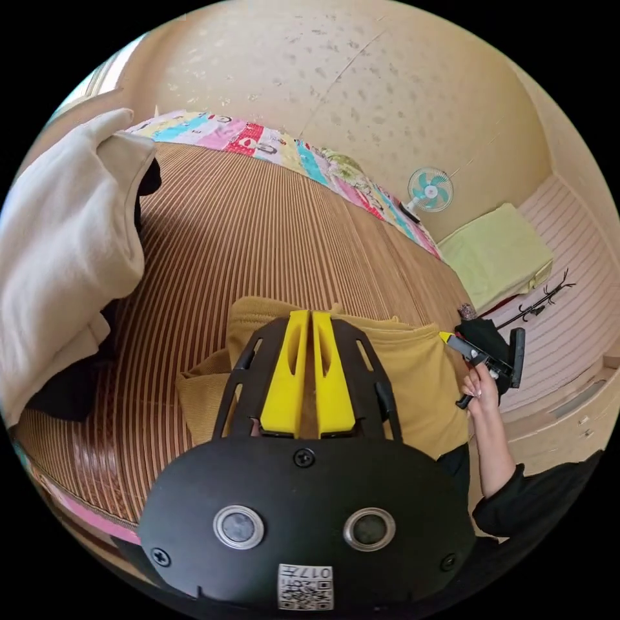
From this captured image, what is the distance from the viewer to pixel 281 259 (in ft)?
1.04

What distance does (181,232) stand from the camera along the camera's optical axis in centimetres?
23.5

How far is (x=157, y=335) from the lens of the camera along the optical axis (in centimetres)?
16.2

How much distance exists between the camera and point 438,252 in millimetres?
1224

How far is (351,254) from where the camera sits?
467 mm

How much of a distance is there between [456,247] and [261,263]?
263.2 centimetres

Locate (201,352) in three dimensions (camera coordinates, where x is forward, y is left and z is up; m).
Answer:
(0.183, 0.125, -0.041)

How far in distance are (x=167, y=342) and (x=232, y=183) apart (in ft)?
1.35

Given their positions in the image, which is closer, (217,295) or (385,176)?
(217,295)

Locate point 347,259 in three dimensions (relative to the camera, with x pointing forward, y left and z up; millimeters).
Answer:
(438, -89, 140)

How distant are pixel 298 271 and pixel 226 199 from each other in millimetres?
235

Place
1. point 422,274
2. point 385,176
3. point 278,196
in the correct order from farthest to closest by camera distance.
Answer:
point 385,176 > point 422,274 > point 278,196

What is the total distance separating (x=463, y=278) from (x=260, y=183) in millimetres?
2438

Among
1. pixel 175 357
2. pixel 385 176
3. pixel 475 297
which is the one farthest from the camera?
pixel 475 297

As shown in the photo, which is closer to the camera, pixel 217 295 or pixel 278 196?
pixel 217 295

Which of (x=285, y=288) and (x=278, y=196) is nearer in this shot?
(x=285, y=288)

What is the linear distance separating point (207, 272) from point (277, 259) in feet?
0.41

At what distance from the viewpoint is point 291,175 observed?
0.54m

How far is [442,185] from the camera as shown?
3.345 ft

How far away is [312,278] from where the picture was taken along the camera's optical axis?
33.9 cm

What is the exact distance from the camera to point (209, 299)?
0.707 ft

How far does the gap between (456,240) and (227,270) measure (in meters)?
2.73

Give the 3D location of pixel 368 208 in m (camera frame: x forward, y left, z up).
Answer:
(0.834, -0.296, 0.564)
